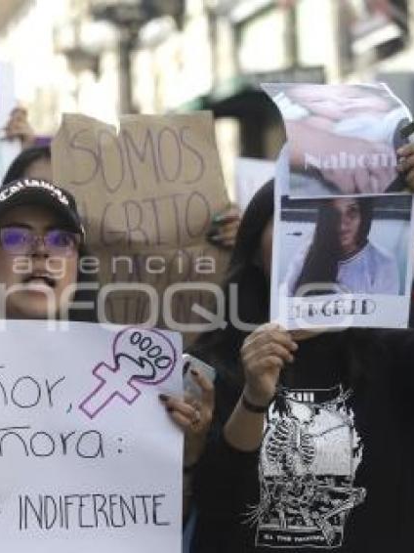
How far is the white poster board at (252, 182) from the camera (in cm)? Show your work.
Endpoints: (242, 157), (243, 210)
True size ~ 20.2 cm
Size in the image = sqrt((243 - 242)**2 + (210 - 157)**2) = 53 px
Focal length ~ 1310 px
Depth = focal length * true size / size in the image = 1310 * 20.2 / 53 = 499.3 cm
